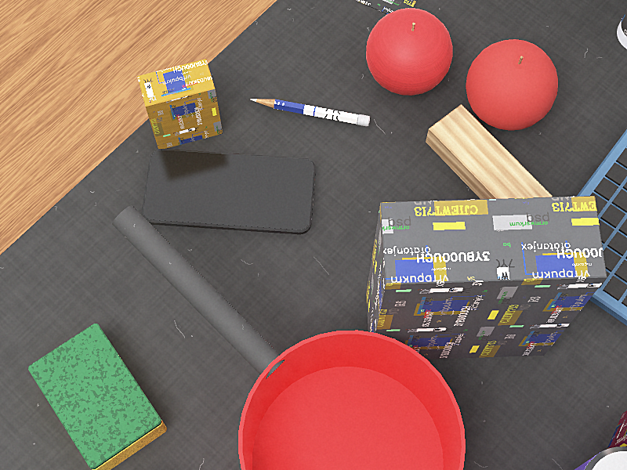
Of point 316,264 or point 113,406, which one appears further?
point 316,264

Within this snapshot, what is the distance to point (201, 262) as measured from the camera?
36.27 inches

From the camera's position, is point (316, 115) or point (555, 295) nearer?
point (555, 295)

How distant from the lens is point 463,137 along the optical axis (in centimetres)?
93.6

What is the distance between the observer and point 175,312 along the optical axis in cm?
90.4

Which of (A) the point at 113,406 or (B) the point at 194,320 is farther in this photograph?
(B) the point at 194,320

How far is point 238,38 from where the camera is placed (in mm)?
1008

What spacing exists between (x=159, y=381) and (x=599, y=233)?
0.392 meters

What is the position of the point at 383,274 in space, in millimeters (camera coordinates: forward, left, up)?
(713, -49, -27)

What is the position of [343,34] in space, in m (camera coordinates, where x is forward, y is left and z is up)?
(1.010, -0.030, 0.197)

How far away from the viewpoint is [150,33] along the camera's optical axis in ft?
5.814

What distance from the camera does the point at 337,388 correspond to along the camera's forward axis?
875 mm

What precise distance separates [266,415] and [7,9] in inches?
46.51

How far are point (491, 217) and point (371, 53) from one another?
282 mm

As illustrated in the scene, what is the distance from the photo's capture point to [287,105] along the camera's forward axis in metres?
0.969

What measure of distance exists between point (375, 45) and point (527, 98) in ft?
0.477

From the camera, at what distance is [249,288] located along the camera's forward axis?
91.2cm
